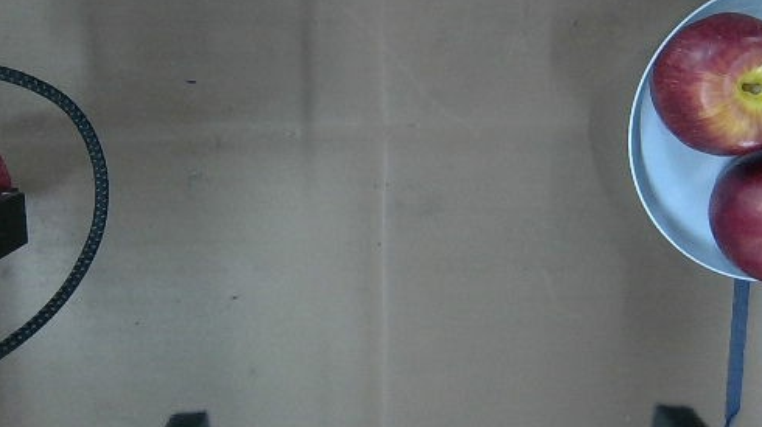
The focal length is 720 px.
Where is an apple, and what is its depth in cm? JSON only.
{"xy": [731, 76], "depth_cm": 37.8}
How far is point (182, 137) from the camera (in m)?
0.453
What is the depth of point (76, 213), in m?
0.459
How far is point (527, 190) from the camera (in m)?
0.457
